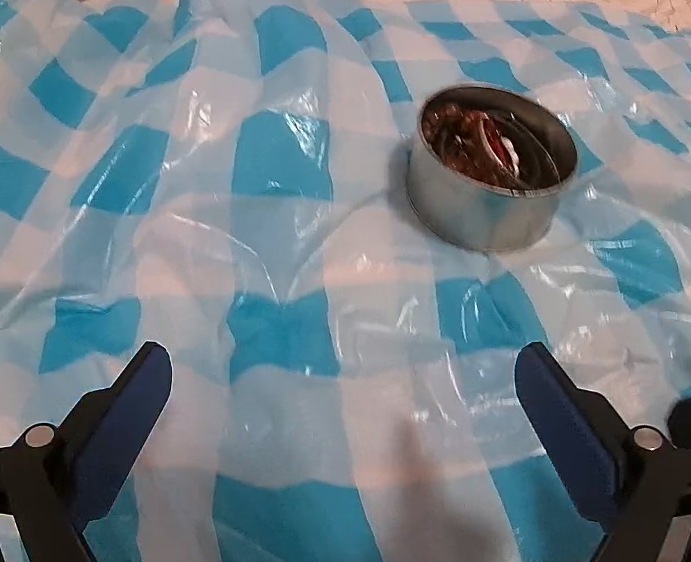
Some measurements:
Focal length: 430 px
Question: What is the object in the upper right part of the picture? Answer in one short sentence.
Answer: It is an open metal tin with something dark reddish-brown inside.

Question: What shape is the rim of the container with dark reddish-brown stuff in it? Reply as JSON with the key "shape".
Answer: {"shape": "round"}

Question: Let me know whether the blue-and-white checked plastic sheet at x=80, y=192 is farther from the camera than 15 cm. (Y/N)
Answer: Y

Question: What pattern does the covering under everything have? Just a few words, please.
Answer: Blue and white checks

